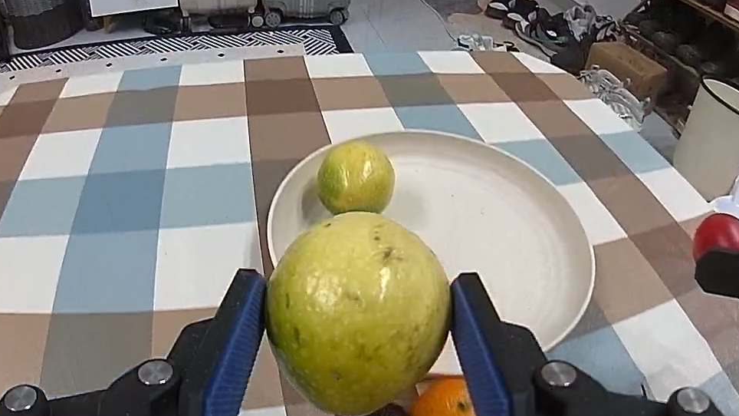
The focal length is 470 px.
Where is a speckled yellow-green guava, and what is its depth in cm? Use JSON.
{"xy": [358, 310], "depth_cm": 9.9}
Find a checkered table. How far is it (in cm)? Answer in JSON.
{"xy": [80, 216], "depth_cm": 28.3}
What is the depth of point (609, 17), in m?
1.684
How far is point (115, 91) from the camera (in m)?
0.415
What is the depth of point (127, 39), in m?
1.526
